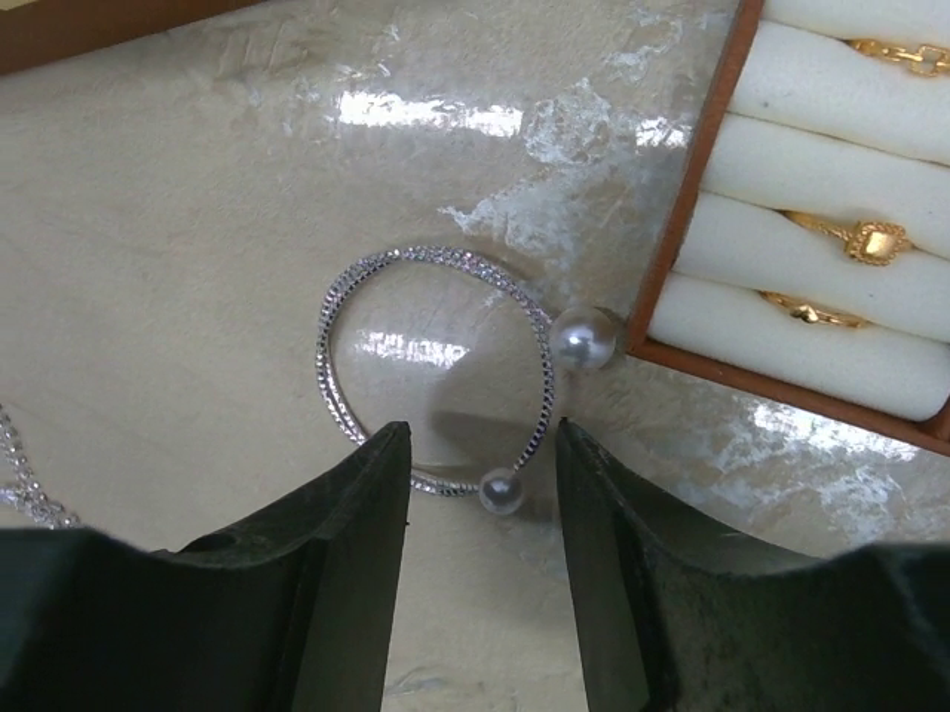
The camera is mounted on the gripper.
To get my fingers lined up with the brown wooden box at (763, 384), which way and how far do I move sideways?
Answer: right by 57 mm
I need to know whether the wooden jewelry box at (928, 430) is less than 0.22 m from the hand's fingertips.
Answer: yes
